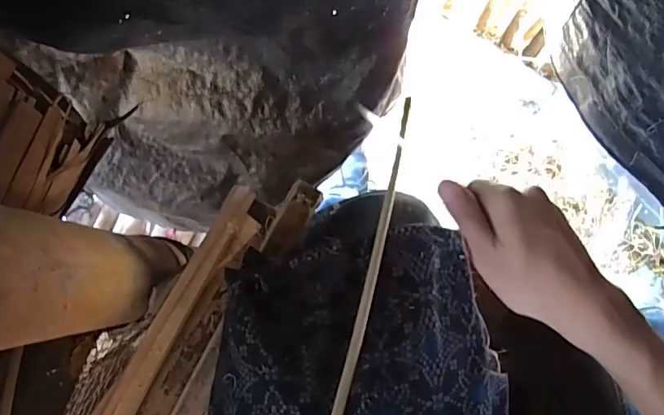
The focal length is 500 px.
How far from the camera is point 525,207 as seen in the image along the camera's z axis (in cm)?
31.5

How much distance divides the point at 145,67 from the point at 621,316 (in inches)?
22.77

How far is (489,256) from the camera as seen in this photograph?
0.312 meters

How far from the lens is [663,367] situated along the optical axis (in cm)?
23.8

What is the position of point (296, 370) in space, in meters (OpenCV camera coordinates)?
(-0.025, 0.113, 0.334)

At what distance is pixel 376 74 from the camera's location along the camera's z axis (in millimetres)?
435

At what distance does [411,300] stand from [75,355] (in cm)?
35.5

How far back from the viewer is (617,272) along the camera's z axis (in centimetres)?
103.3

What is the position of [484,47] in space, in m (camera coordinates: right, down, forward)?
(0.366, -0.394, 1.128)

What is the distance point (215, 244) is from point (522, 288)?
25.5 centimetres

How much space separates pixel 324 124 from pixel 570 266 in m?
0.301

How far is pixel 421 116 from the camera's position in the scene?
1.073 metres

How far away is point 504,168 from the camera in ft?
3.361

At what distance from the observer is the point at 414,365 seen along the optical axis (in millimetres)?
346

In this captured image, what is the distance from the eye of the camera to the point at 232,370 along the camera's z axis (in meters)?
0.356

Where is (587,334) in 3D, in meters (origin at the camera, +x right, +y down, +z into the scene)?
(0.158, 0.071, 0.271)
